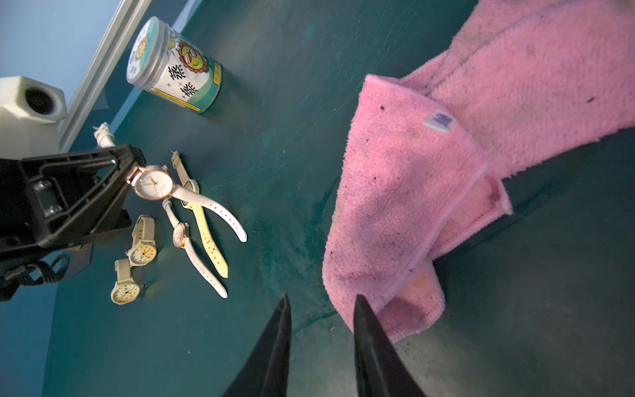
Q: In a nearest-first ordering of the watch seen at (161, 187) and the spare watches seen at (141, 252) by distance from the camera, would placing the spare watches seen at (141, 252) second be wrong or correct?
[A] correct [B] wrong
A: [A]
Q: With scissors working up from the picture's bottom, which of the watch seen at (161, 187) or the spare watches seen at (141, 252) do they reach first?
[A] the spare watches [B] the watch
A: [A]
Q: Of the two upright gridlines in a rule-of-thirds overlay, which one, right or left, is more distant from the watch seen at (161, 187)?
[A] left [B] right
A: [B]
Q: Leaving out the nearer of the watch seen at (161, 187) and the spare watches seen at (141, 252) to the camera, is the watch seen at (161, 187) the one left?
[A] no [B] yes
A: [A]
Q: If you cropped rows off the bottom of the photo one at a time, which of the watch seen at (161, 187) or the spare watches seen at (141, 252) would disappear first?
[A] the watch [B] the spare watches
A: [B]
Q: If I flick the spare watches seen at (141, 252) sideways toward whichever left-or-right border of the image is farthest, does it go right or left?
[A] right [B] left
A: [A]
